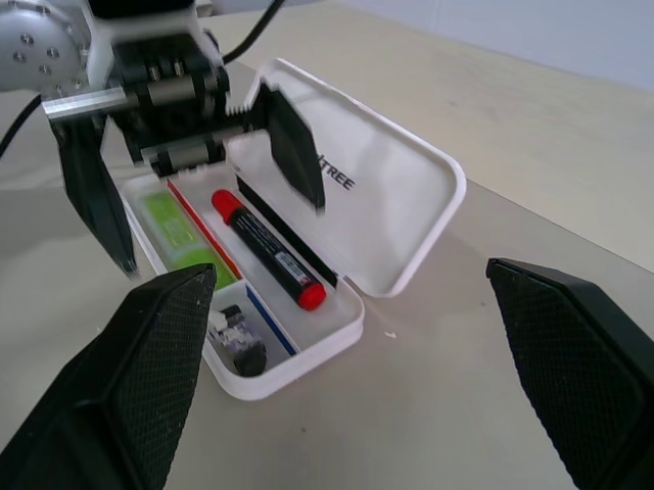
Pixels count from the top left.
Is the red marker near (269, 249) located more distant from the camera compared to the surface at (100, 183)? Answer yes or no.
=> yes
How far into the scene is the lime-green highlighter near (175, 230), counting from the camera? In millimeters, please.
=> 273
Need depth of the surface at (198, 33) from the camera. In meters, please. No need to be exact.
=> 0.18
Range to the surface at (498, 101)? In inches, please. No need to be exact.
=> 20
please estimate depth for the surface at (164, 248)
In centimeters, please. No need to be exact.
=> 27
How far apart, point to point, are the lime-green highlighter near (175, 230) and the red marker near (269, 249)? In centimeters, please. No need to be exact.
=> 7
